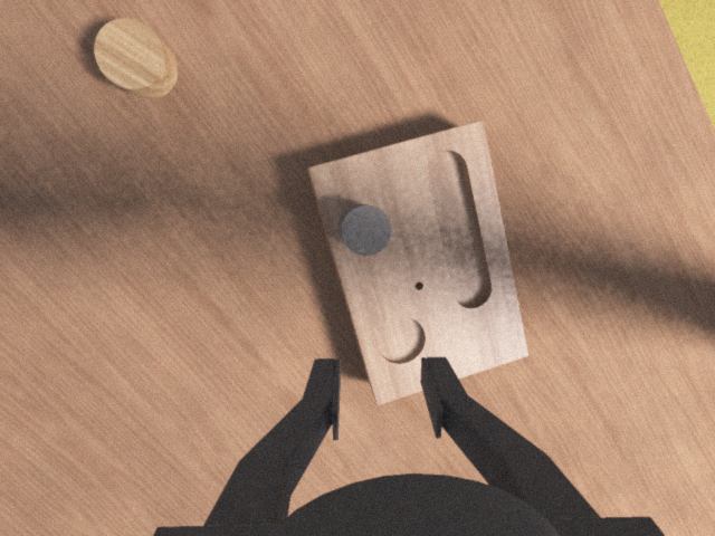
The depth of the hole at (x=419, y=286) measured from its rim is 0.9 centimeters.
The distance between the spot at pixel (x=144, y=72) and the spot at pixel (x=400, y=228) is 18.5 centimeters.
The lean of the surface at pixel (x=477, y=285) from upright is 90 degrees.
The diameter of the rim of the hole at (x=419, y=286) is 0.6 centimeters.
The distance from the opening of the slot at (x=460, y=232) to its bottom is 0.8 centimeters.
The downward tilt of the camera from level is 77 degrees.
